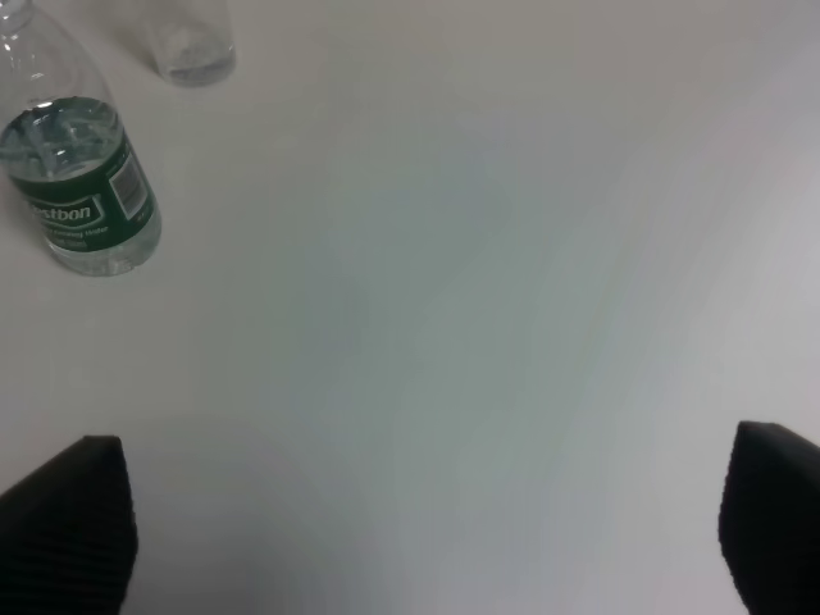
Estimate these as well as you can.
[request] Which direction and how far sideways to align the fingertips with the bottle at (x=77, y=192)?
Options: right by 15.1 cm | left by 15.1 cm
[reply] left by 15.1 cm
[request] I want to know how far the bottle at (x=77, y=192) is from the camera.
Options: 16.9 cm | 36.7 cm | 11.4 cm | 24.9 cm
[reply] 36.7 cm
